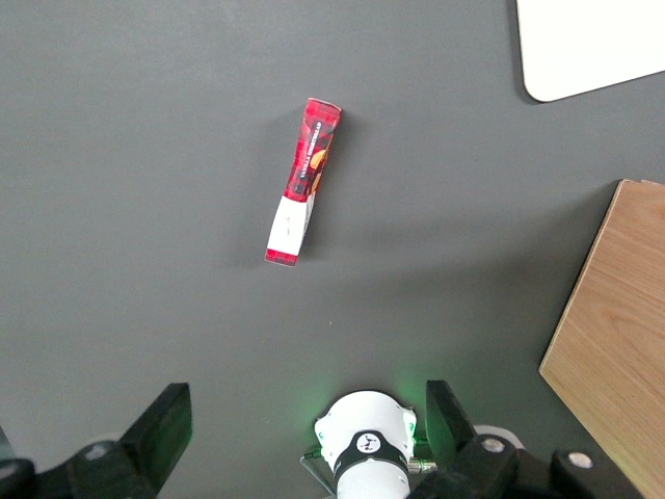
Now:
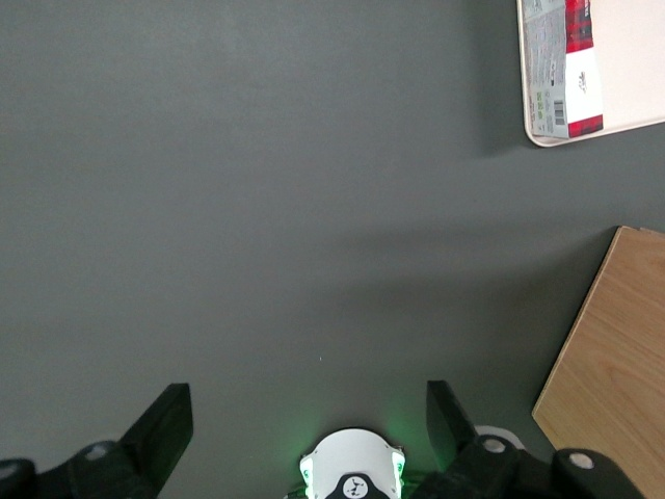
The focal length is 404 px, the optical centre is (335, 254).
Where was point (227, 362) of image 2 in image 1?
[240, 329]
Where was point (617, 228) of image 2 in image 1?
[619, 181]
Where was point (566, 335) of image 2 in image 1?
[571, 291]
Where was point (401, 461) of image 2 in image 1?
[413, 421]
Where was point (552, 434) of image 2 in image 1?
[558, 386]
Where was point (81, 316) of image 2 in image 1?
[99, 289]
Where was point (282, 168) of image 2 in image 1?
[285, 136]
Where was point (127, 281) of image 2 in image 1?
[141, 253]
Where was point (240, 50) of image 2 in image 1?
[239, 19]
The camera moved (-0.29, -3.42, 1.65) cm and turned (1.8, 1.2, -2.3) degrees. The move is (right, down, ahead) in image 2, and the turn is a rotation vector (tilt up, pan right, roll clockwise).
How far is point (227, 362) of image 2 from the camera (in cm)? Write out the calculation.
Same point in image 1: (240, 329)
Lens distortion: small
With the camera's turn undone = (240, 329) rotated by (-1.8, -1.2, 2.3) degrees = (227, 339)
Disparity in y = 339 - 362 = -23 px
Pixels from centre = 339 - 254 = 85 px
Depth = (focal length * move down - pixels from centre * move ahead) / disparity = (404 * (-3.42) - 85 * 1.65) / (-23) = (-1381.68 - 140.25) / (-23) = -1521.93 / (-23) = 66.2 cm
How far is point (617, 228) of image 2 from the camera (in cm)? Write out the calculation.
Same point in image 1: (619, 181)
Lens distortion: small
With the camera's turn undone = (619, 181) rotated by (-1.8, -1.2, 2.3) degrees = (608, 206)
Disparity in y = 206 - 228 = -22 px
Pixels from centre = 206 - 254 = -48 px
Depth = (focal length * move down - pixels from centre * move ahead) / disparity = (404 * (-3.42) - (-48) * 1.65) / (-22) = (-1381.68 - (-79.2)) / (-22) = -1302.48 / (-22) = 59.2 cm
